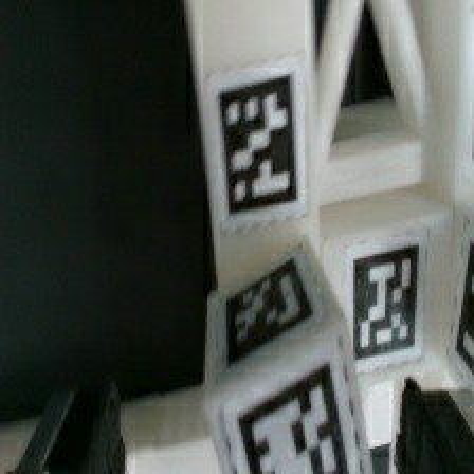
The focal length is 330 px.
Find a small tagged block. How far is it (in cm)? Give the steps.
Location: (282, 394)
Opposite edges: (205, 382), (349, 357)
Size in the image = √((349 - 205)² + (382 - 357)²) = 146 px
Actual size ≈ 3.2 cm
Distance from the camera = focal length · actual size / size in the image = 330 · 3.2 / 146 = 7.2 cm
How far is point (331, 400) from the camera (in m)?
0.072
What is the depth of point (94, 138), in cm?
18.4
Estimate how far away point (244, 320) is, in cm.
8.5
